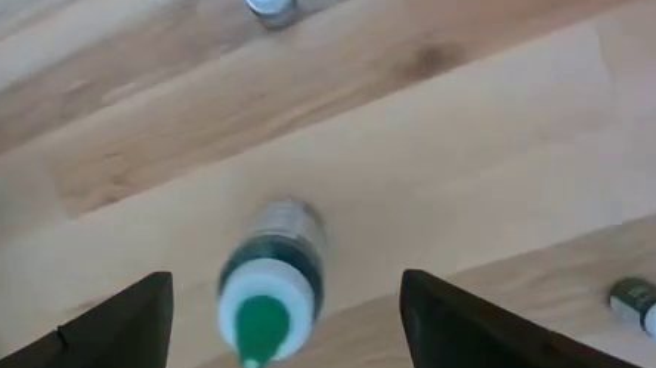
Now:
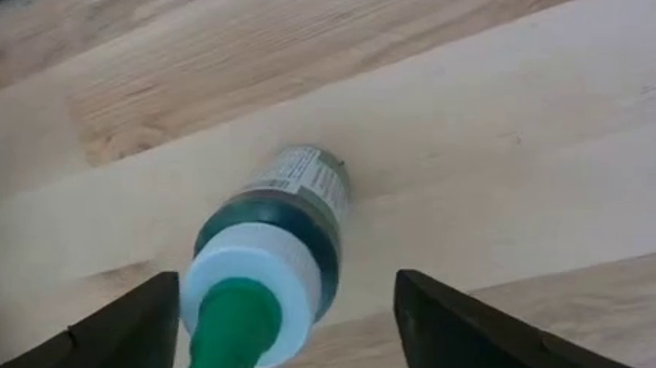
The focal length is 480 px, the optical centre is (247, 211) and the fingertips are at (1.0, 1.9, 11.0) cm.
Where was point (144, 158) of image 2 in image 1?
[114, 209]
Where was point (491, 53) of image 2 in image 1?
[370, 121]
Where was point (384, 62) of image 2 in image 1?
[295, 129]
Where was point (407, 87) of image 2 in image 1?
[313, 147]
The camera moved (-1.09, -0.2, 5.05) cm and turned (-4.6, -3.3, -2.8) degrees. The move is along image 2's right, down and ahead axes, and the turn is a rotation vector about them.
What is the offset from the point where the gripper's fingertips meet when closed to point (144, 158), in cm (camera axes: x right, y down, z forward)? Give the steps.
In image 1: (114, 209)
Lens distortion: small
With the camera's turn undone = (114, 209) rotated by (4.6, 3.3, 2.8) degrees = (144, 165)
Disparity in y = 165 - 158 = 7 px, too small to triangulate
Depth ~ 20.4 cm
Right of the camera = (x - centre x) * depth / focal length = (144 - 247) * 20.4 / 480 = -4.4 cm
Down from the camera = (y - centre y) * depth / focal length = (158 - 211) * 20.4 / 480 = -2.3 cm
Offset = (right, down, depth) - fingertips = (-4.4, -2.3, 20.4) - (1.0, 1.9, 11.0) = (-5.4, -4.2, 9.4) cm
Is that point where the fingertips would close? no
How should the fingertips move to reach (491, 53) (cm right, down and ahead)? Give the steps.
In image 1: (370, 121)
Lens distortion: small
With the camera's turn undone = (370, 121) rotated by (4.6, 3.3, 2.8) degrees = (408, 86)
Disparity in x = 408 - 491 = -83 px
Pixels from centre = 408 - 247 = 161 px
Depth = (focal length * move right - pixels from centre * move ahead) / disparity = (480 * (-1.09) - 161 * 5.05) / (-83) = (-523.2 - 813.05) / (-83) = -1336.25 / (-83) = 16.1 cm
Right of the camera = (x - centre x) * depth / focal length = (491 - 247) * 16.1 / 480 = 8.2 cm
Down from the camera = (y - centre y) * depth / focal length = (53 - 211) * 16.1 / 480 = -5.3 cm
Offset = (right, down, depth) - fingertips = (8.2, -5.3, 16.1) - (1.0, 1.9, 11.0) = (7.2, -7.2, 5.1) cm
Is that point where the fingertips would close? no
